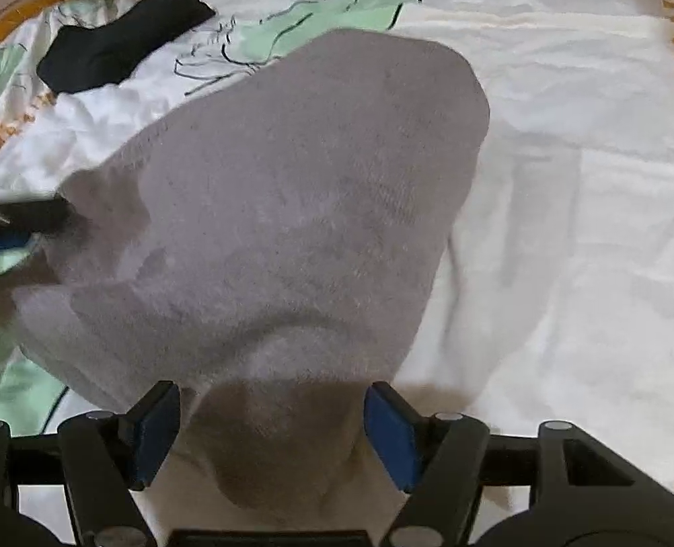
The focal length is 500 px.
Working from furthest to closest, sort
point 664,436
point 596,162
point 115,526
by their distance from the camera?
point 596,162 → point 664,436 → point 115,526

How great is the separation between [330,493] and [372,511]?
15 mm

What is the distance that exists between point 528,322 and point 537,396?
1.30 inches

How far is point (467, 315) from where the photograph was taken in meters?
0.200

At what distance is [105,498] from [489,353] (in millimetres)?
154

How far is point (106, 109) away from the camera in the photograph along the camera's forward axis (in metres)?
0.513

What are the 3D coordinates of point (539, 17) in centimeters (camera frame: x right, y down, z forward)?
(19.1, -23.0, 38.8)

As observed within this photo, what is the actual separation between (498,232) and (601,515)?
180mm

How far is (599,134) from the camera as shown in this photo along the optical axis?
0.254 meters

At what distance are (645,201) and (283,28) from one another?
455mm

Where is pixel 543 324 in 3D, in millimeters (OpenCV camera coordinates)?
(82, 20, 186)

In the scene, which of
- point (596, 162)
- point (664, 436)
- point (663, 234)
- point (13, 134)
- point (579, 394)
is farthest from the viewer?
point (13, 134)

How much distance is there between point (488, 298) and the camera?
0.203 metres

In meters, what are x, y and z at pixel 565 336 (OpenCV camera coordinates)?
(0.089, 0.024, 0.180)

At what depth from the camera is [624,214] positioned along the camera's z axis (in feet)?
0.691

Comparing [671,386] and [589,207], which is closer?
[671,386]

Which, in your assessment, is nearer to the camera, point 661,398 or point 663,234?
point 661,398

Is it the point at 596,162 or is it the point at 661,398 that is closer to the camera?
the point at 661,398

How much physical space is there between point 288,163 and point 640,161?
0.192 m

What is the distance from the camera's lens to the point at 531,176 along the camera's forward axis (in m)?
0.245

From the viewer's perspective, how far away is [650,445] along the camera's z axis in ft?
0.458

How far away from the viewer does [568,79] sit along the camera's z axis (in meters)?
0.309

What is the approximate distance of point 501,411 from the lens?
6.60 inches
